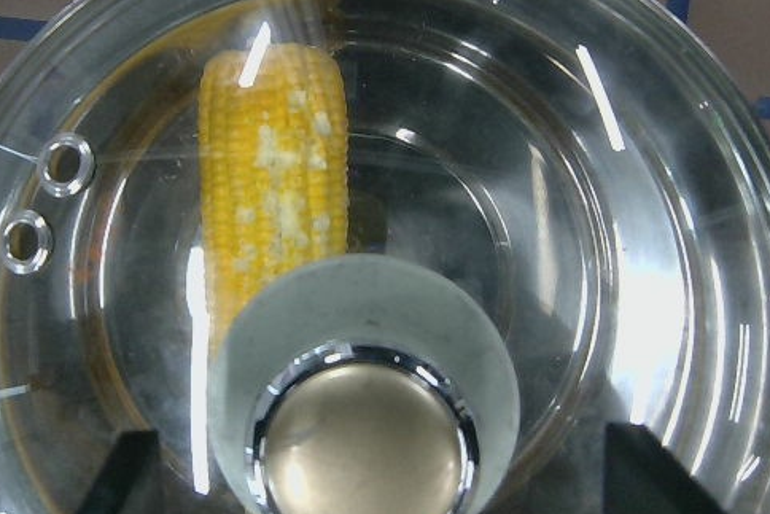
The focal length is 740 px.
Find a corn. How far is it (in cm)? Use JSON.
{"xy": [271, 179], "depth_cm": 22.9}
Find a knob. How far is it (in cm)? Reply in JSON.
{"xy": [365, 430], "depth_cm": 14.4}
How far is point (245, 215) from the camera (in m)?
0.23
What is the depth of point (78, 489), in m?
0.23
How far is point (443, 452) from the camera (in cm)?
14.4
